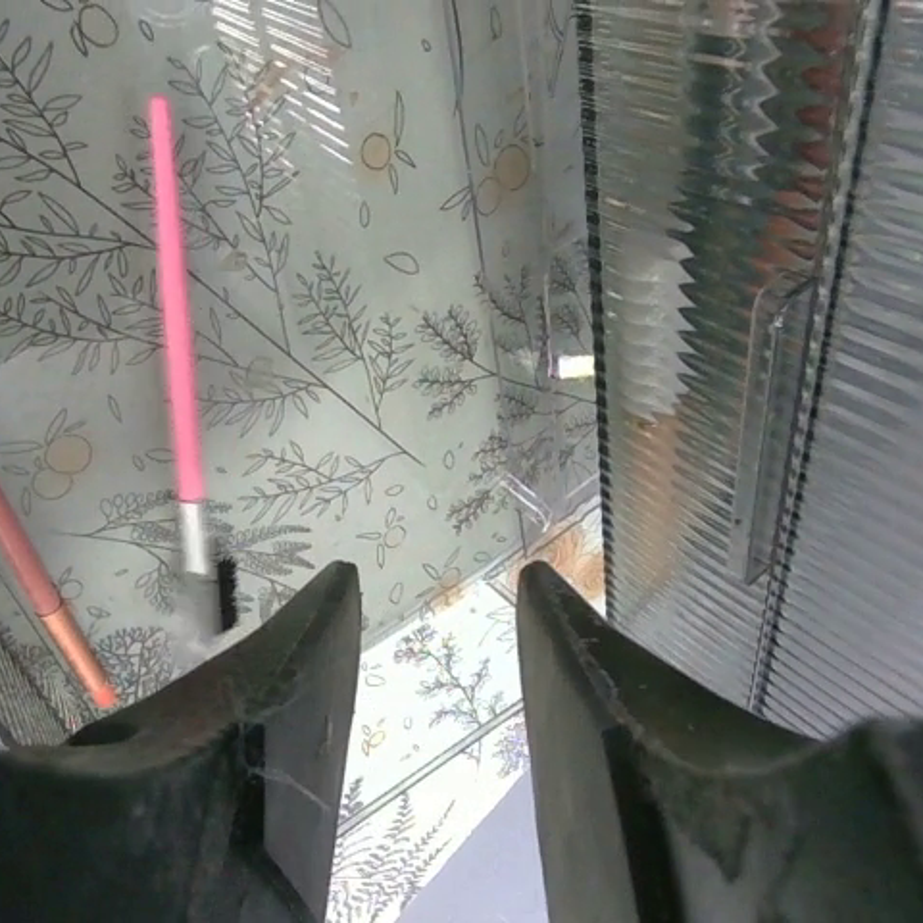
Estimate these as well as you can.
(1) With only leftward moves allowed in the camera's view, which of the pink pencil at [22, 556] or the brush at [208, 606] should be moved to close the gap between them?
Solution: the brush
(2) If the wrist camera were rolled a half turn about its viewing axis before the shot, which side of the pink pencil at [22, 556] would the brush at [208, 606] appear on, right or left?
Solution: left
